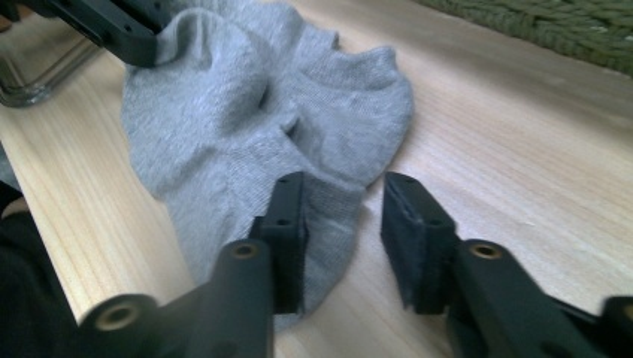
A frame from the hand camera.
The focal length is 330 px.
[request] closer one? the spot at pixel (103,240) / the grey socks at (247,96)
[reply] The grey socks at (247,96), it seems.
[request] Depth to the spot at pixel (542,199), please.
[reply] It's roughly 0.102 m from the lens.
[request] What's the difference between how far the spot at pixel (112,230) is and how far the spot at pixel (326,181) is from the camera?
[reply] by 0.048 m
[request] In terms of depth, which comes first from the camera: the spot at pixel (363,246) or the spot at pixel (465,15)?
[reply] Should be the spot at pixel (363,246).
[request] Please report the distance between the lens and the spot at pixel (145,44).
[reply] That's 0.146 m.
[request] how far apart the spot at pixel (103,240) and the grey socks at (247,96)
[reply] ~0.093 m
